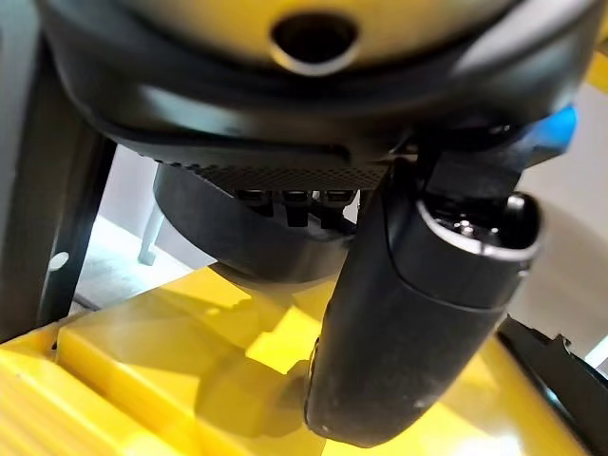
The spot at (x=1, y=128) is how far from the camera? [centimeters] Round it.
about 8 cm

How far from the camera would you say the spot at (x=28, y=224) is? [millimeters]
about 92 mm

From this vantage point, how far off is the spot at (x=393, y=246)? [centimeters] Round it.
about 6 cm

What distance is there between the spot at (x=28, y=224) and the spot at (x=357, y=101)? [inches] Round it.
about 4 in

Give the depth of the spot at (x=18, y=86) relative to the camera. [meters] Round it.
about 0.07 m

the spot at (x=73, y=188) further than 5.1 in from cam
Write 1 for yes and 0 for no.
0

